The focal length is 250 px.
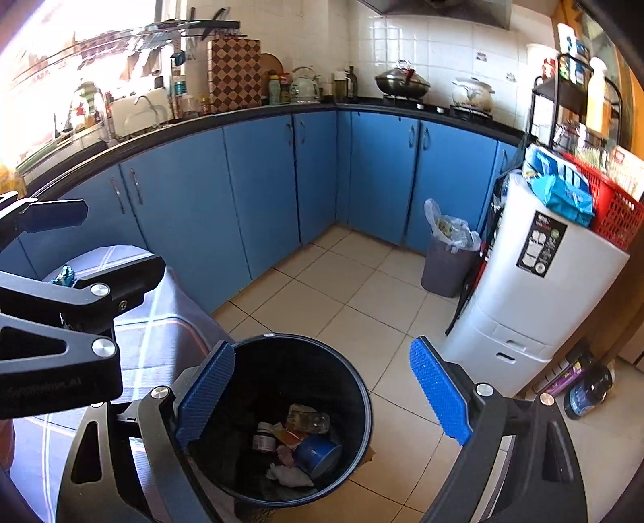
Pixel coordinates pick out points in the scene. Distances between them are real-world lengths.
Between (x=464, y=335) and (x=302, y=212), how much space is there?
37.55 inches

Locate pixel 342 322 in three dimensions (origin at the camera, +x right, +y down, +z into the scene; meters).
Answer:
(0.085, 0.202, 1.006)

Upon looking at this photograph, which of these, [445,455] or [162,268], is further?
[445,455]

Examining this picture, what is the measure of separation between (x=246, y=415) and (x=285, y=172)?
95.7cm

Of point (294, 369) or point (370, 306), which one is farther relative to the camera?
point (370, 306)

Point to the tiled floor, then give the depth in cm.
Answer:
[362, 290], 115.1 cm

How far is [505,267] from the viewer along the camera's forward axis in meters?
0.446

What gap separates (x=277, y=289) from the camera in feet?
3.784

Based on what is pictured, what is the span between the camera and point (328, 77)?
4.118 feet

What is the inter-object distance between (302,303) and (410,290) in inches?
20.56

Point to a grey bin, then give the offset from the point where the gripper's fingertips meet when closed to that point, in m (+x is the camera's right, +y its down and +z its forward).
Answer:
(447, 266), offset (0.553, -0.069, 0.865)

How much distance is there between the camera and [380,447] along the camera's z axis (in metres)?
0.607

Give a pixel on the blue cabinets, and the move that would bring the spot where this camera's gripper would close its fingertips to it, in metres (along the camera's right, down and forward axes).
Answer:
[242,181], offset (-0.305, -0.387, 0.733)

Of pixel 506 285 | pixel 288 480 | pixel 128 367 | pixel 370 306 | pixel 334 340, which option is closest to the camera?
pixel 128 367

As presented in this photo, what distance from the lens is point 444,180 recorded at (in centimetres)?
101.7

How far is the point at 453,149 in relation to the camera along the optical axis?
0.908 m

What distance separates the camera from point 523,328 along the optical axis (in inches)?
18.03

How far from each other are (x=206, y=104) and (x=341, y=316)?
1229 millimetres

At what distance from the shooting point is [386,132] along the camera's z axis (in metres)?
1.045

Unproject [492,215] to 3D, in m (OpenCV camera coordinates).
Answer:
(0.630, -0.213, 0.738)

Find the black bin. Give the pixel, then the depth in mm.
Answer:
(354, 378), 266 mm
